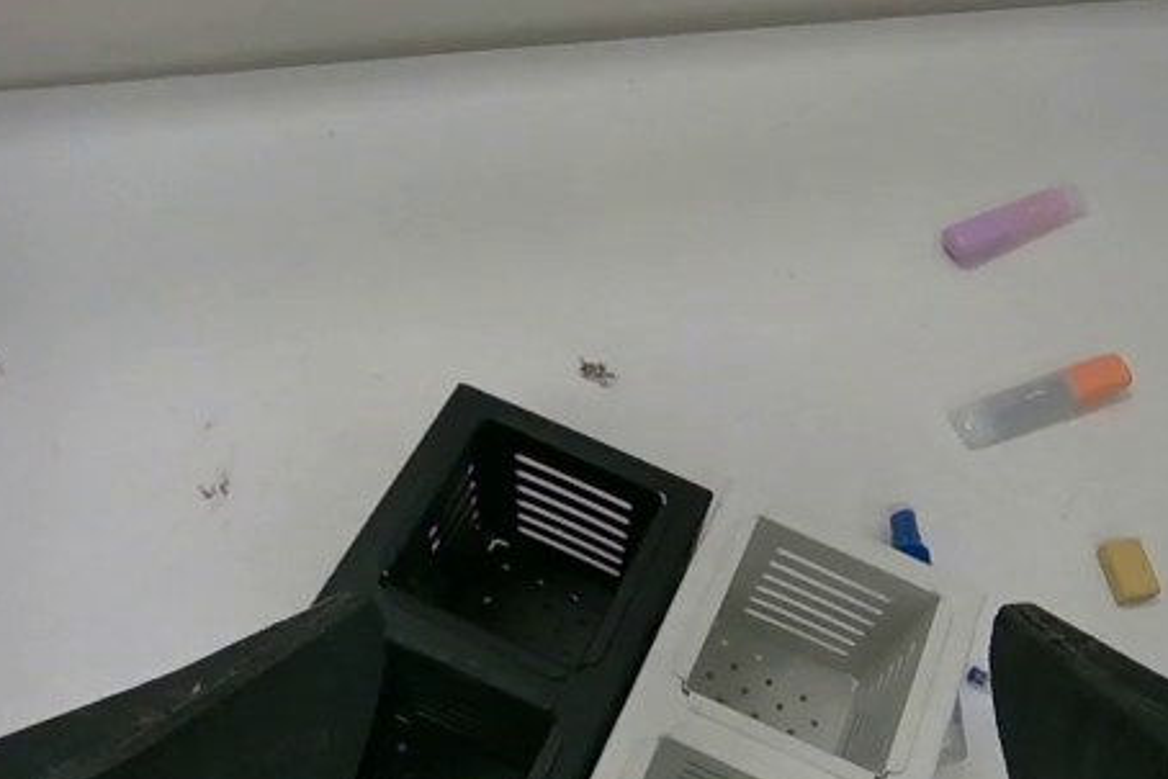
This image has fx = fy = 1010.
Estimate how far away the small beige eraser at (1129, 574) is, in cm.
52.8
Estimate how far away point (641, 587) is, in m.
0.354
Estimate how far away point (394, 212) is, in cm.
57.6
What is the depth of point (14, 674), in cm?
42.6
